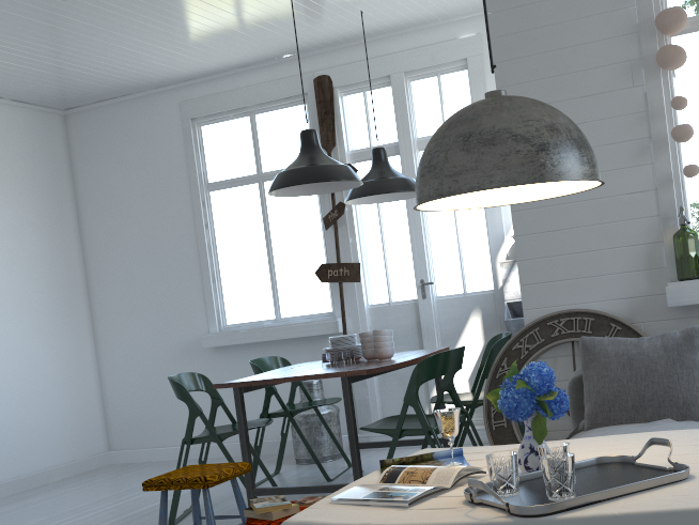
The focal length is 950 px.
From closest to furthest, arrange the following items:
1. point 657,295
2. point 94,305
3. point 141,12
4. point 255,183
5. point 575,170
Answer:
point 575,170 < point 657,295 < point 141,12 < point 255,183 < point 94,305

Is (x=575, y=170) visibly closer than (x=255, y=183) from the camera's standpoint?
Yes

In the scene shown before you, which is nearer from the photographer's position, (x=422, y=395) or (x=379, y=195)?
(x=379, y=195)

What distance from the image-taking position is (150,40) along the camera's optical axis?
8.03m

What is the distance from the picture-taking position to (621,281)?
5.37 metres

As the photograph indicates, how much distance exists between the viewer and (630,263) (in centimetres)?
535

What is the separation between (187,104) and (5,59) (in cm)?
181

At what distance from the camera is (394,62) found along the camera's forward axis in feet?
27.9

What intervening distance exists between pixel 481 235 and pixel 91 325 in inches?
169

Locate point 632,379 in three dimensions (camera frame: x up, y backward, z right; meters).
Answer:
(-0.59, -4.71, 1.44)

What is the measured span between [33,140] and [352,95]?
3266mm

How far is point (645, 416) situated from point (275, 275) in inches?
199

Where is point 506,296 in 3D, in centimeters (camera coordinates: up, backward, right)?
(-27, -742, 124)

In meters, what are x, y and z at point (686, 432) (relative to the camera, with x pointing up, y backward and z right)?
(-0.60, -3.26, 1.20)

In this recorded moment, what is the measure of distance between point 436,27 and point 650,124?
3434 mm

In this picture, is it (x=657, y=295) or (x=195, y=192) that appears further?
(x=195, y=192)

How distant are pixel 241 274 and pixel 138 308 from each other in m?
1.22

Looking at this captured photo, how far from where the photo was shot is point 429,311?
838cm

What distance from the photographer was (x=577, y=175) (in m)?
2.74

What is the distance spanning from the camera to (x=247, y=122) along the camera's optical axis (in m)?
9.25

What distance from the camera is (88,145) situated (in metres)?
9.99

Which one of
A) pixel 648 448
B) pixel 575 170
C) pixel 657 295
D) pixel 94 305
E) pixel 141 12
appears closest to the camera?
pixel 575 170

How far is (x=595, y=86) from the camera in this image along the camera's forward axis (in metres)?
5.44
